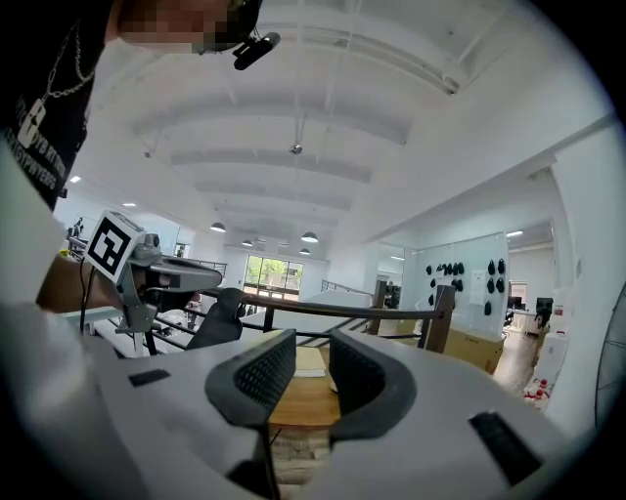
1. Point to a railing, then give the depth in feet.
[333, 310], 3.3 ft
2. please estimate depth for the surface at [242, 295]
Answer in a sentence.
The surface at [242, 295] sits 2.6 ft from the camera.
3. How much larger is the depth of the surface at [306, 278] than that of the surface at [288, 127]? Answer in a sentence.
The surface at [306, 278] sits deeper in the scene than the surface at [288, 127], by 11.5 ft.
